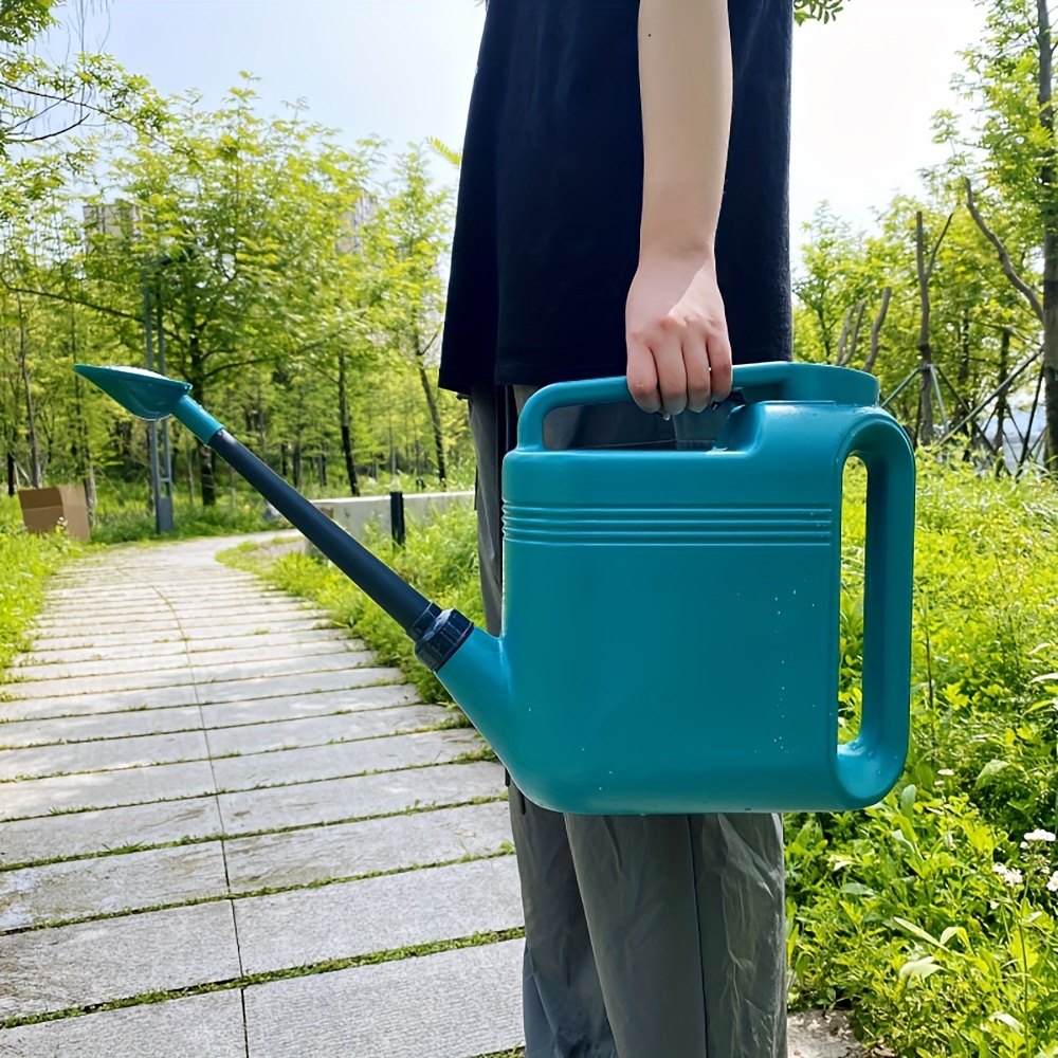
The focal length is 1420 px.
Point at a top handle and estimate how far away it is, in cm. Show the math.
Location: (741, 382)
Opposite edges: (522, 411), (874, 379)
Size in pixels = sqrt((874 - 522)^2 + (411 - 379)^2) = 353 px
Real size ≈ 23.1 cm
Distance = focal length * real size / size in pixels = 1420 * 23.1 / 353 = 92.9 cm
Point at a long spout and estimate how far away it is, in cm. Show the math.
Location: (293, 507)
Opposite edges: (77, 364), (458, 646)
Size in pixels = sqrt((458 - 77)^2 + (646 - 364)^2) = 474 px
Real size ≈ 35.9 cm
Distance = focal length * real size / size in pixels = 1420 * 35.9 / 474 = 107.5 cm
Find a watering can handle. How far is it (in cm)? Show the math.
Location: (883, 607)
Opposite edges: (874, 801), (887, 414)
Size in pixels = sqrt((887 - 874)^2 + (801 - 414)^2) = 387 px
Real size ≈ 26.0 cm
Distance = focal length * real size / size in pixels = 1420 * 26.0 / 387 = 95.4 cm
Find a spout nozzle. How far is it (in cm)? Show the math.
Location: (137, 389)
Opposite edges: (74, 369), (179, 402)
Size in pixels = sqrt((179 - 74)^2 + (402 - 369)^2) = 110 px
Real size ≈ 9.2 cm
Distance = focal length * real size / size in pixels = 1420 * 9.2 / 110 = 118.8 cm
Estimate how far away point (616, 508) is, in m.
0.89
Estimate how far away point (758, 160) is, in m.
1.06
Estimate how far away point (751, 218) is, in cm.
106.2
